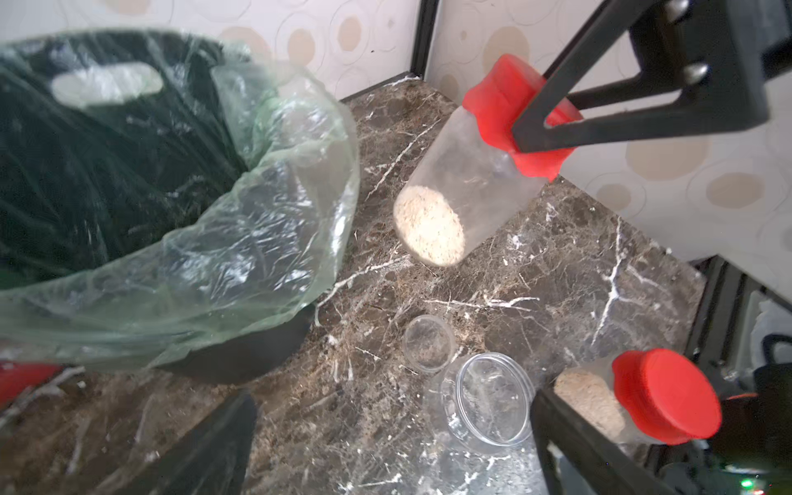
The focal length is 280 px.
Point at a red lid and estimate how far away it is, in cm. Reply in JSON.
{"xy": [664, 390], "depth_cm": 23.1}
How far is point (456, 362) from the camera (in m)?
0.350
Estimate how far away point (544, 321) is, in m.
0.393
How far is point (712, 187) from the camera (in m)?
0.461
